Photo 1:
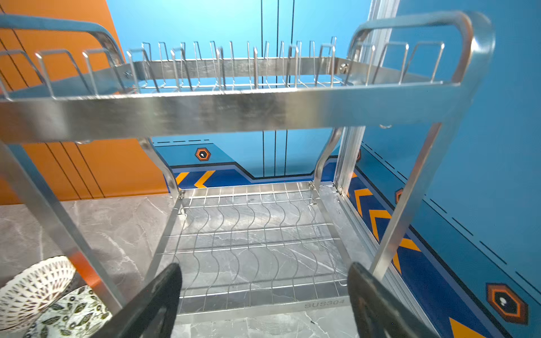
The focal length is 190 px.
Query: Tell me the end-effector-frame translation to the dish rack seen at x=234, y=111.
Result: left by 2.5 cm, up by 5.7 cm and forward by 8.7 cm
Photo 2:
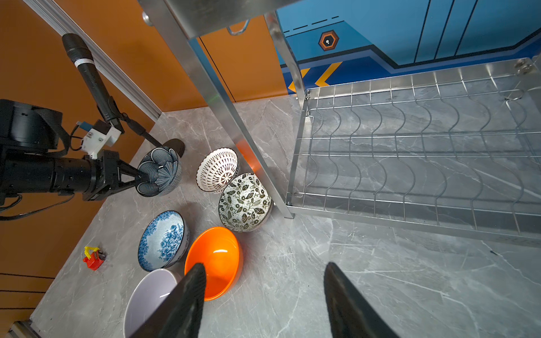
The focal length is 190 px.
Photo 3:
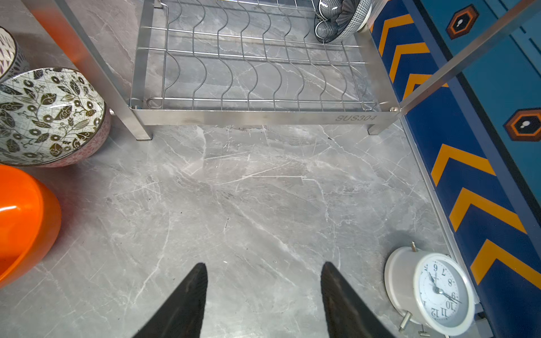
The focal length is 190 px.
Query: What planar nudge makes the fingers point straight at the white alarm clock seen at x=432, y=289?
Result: right by 20.4 cm and down by 14.2 cm
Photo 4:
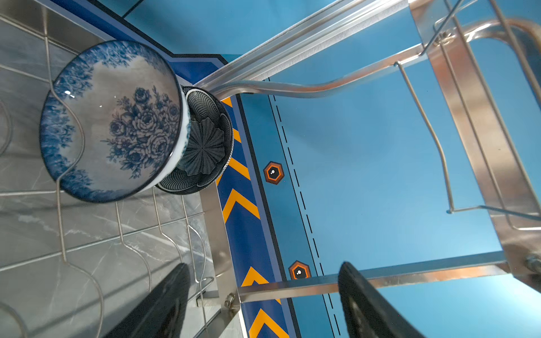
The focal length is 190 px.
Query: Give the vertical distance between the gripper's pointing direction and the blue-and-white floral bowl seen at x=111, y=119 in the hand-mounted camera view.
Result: up by 4.3 cm
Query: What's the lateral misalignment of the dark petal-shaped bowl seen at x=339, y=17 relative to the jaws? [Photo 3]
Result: right by 14.2 cm
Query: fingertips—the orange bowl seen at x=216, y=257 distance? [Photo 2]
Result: 31.6 cm
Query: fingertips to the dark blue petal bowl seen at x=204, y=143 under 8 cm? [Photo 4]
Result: no
